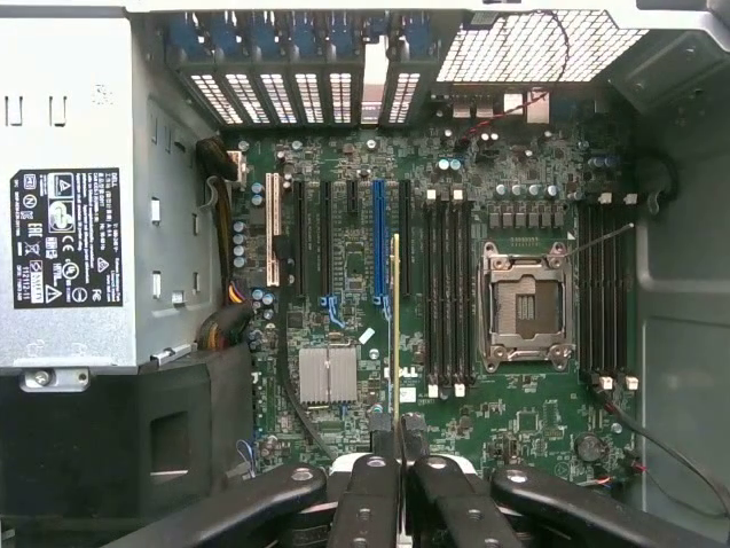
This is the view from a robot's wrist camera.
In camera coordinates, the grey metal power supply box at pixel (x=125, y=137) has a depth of 8.2 in.
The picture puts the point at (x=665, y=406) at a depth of 13.0 in.
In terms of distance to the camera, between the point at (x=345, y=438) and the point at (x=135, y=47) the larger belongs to the point at (x=345, y=438).
